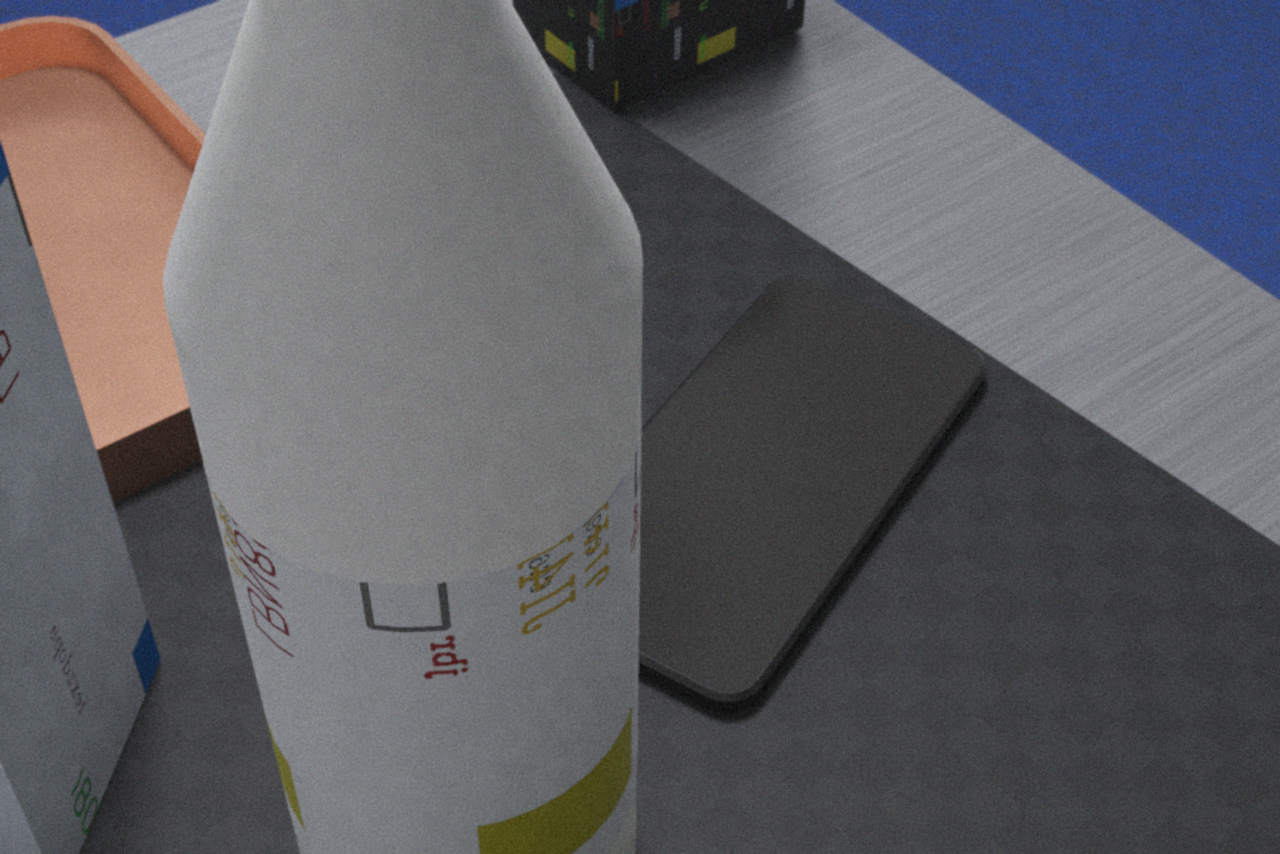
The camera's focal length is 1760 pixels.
Work out how far pixel 189,147 is from the camera's viewpoint. Answer in millimeters.
Answer:
586 millimetres
What's the camera depth reading for pixel 686,673 (millimeters)?
Answer:
443 millimetres
Distance of pixel 285,43 from the lens (millimeters)?
Answer:
237 millimetres
From where this photo was taken, how far away is pixel 643,605 (millimeters)?
Answer:
459 millimetres
